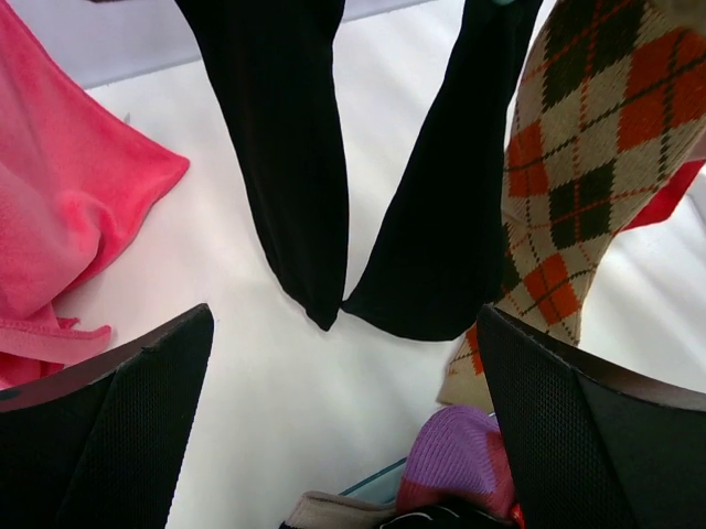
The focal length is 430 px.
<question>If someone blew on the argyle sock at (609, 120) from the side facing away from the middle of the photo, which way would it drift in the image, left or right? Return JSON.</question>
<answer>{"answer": "left"}</answer>
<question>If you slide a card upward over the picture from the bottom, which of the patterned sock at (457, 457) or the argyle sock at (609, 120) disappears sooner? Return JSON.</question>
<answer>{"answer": "the patterned sock"}</answer>
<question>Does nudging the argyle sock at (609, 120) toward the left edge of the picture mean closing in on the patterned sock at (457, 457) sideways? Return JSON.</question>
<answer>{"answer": "yes"}</answer>
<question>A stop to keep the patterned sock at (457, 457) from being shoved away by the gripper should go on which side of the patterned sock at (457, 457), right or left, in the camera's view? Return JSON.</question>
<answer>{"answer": "right"}</answer>
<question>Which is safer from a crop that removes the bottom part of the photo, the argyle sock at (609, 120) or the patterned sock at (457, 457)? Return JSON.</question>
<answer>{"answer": "the argyle sock"}</answer>
